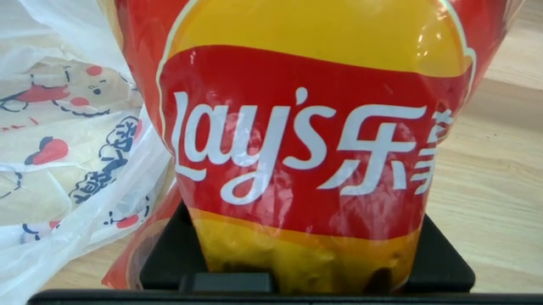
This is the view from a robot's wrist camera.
The camera sees the spot at pixel (365, 279) at a depth of 6.3 cm.
The camera sees the spot at pixel (262, 237) at a depth of 5.9 cm.
The camera sees the spot at pixel (80, 235) at a depth of 15.7 cm.
The camera sees the spot at pixel (522, 191) at a depth of 31.2 cm.
The camera sees the spot at pixel (121, 230) at a depth of 19.3 cm.
The camera sees the spot at pixel (345, 275) at a depth of 6.2 cm.
